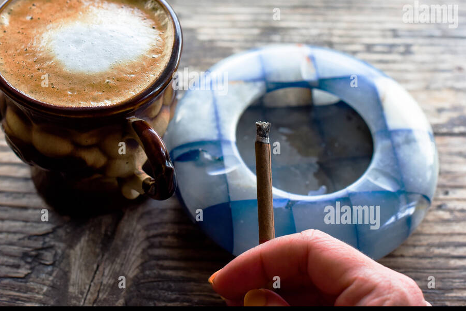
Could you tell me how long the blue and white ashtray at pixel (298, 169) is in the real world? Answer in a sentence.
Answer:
A ruler laid along the blue and white ashtray at pixel (298, 169) would read about 0.123 m.
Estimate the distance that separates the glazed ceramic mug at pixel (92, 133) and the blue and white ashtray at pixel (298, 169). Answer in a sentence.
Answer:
The direct distance between the glazed ceramic mug at pixel (92, 133) and the blue and white ashtray at pixel (298, 169) works out to 0.106 m.
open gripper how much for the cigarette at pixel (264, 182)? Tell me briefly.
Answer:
For the cigarette at pixel (264, 182), the width is 0.006 m.
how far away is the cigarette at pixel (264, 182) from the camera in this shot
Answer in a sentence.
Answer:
Looking through the camera, the cigarette at pixel (264, 182) is about 0.344 m away.
